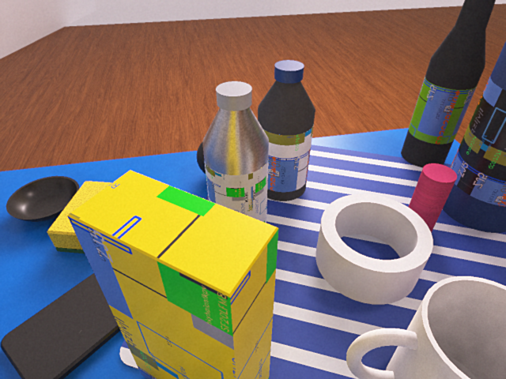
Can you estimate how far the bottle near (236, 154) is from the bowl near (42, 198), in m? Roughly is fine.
My estimate is 0.29 m.

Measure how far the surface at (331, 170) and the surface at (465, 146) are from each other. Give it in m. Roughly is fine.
Best guess: 0.16 m.

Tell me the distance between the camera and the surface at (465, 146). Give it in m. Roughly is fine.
It's 0.38 m away.

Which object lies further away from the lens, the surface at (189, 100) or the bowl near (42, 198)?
The surface at (189, 100) is deeper.

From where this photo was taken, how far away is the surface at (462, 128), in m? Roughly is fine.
Its depth is about 2.30 m.

